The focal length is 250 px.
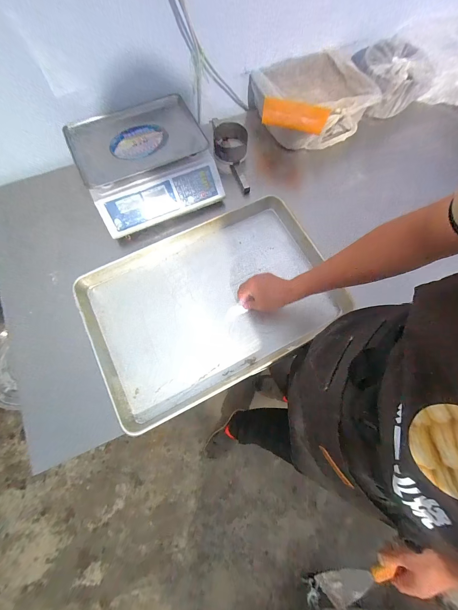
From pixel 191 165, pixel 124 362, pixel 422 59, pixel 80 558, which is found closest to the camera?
pixel 124 362

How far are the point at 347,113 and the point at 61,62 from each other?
75.9cm

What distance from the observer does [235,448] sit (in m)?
1.241

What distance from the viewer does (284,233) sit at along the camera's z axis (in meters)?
0.702

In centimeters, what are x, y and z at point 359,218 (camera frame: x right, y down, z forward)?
(38.5, -25.6, 72.7)

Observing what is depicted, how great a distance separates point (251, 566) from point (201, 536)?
25.6 cm

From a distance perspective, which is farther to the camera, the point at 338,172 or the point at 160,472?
the point at 160,472

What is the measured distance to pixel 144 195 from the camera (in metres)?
0.650

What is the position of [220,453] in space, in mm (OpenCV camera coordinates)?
(-45, 746, 1236)

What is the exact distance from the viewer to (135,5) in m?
0.574

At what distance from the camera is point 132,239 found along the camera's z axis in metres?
0.700

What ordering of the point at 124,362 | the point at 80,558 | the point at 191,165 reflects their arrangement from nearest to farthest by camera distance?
the point at 124,362 → the point at 191,165 → the point at 80,558

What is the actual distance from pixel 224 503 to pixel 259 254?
1.226 meters

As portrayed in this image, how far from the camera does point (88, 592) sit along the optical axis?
107.4cm

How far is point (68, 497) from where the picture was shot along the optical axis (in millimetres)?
1168

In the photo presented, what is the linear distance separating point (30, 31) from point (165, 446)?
4.896ft

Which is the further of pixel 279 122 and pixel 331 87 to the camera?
pixel 331 87

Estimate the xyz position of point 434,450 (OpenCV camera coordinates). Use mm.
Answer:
(197, 140, 236)

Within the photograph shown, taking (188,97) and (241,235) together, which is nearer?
(241,235)

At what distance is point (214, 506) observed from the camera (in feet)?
3.913

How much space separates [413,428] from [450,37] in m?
1.432

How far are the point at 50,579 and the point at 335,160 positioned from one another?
2.028 m

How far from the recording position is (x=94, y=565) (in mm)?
1100
